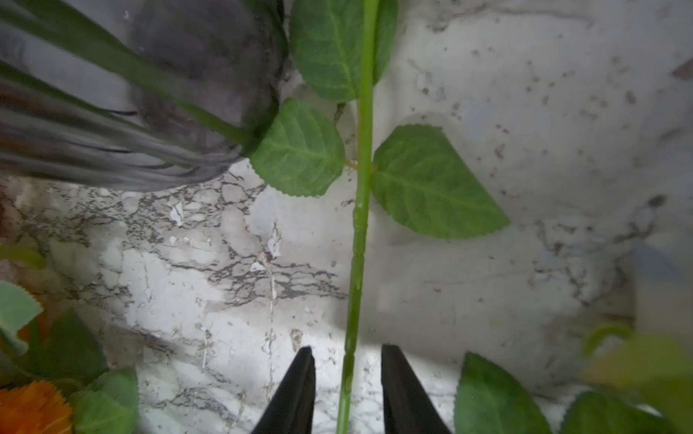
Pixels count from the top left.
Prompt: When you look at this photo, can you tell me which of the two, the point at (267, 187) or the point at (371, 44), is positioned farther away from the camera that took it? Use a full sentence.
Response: As for the point at (267, 187) and the point at (371, 44), the farther away is the point at (267, 187).

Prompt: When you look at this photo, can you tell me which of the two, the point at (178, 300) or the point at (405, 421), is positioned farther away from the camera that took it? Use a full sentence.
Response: As for the point at (178, 300) and the point at (405, 421), the farther away is the point at (178, 300).

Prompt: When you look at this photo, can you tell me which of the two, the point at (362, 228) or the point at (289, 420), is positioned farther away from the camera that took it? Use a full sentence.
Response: As for the point at (362, 228) and the point at (289, 420), the farther away is the point at (362, 228).

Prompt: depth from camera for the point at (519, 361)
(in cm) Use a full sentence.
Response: The z-distance from the camera to the point at (519, 361) is 9.6 centimeters.

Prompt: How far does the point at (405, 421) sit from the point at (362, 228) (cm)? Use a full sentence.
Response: As the crow flies, the point at (362, 228) to the point at (405, 421) is 5.9 centimeters.

